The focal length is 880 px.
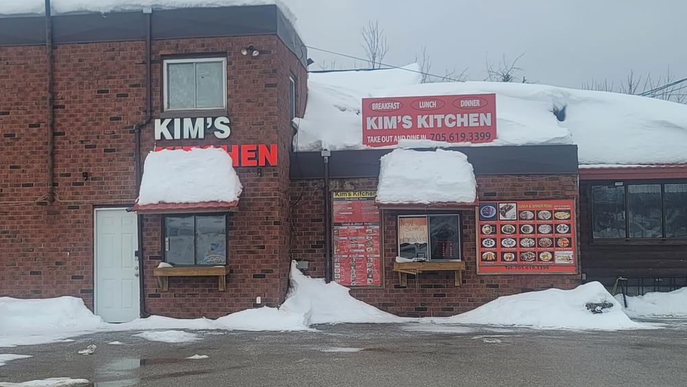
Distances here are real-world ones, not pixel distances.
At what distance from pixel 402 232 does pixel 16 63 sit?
8135mm

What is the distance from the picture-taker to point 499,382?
382 inches

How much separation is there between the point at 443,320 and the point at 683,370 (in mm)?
6523

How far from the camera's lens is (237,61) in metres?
16.3

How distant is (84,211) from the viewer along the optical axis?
1611 cm

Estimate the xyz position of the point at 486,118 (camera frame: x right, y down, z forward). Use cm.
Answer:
(285, -151, 1793)

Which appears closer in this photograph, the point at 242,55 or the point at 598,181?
the point at 242,55

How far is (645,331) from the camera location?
15.1 meters

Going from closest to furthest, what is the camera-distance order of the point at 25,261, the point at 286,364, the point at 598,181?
the point at 286,364, the point at 25,261, the point at 598,181

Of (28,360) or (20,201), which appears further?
(20,201)

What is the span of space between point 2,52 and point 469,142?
30.4ft

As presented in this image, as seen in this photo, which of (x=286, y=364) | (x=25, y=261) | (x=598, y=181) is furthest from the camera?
(x=598, y=181)

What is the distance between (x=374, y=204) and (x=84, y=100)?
5960 millimetres

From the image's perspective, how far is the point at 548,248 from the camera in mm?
17468

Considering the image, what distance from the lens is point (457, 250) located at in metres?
17.6

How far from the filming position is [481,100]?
18.1 meters

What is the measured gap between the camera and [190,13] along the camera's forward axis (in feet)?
53.3

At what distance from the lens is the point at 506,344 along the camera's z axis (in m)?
13.1

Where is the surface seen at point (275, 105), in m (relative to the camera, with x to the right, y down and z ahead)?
(-1.26, -1.62, 16.22)

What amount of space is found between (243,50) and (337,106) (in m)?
5.00

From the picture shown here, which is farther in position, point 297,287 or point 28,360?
point 297,287

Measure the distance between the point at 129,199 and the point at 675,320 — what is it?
1062 cm

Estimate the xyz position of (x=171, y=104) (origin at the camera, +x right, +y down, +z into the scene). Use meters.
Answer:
(-3.23, -1.68, 16.43)
